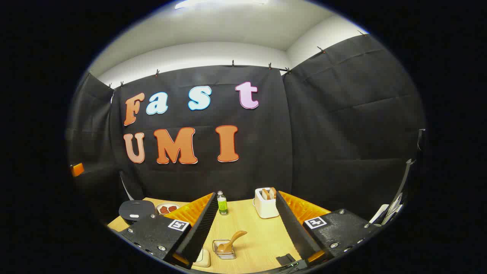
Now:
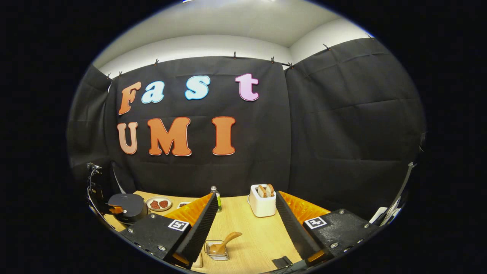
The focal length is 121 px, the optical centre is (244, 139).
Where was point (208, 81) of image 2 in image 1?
[209, 91]
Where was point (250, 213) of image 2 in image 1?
[255, 215]
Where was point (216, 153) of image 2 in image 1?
[221, 160]
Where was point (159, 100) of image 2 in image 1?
[163, 111]
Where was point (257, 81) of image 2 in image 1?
[256, 89]
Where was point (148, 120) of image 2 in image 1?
[154, 130]
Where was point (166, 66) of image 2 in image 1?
[168, 77]
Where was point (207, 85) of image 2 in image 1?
[208, 95]
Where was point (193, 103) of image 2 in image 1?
[197, 113]
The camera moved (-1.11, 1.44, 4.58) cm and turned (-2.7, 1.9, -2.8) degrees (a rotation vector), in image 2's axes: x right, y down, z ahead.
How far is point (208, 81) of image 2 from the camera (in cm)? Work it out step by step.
Same point in image 1: (209, 91)
Lens distortion: too large to triangulate
Estimated depth ≈ 78.3 cm
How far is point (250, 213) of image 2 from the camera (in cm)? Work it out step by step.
Same point in image 1: (255, 215)
Lens distortion: too large to triangulate
Estimated depth ≈ 58.3 cm
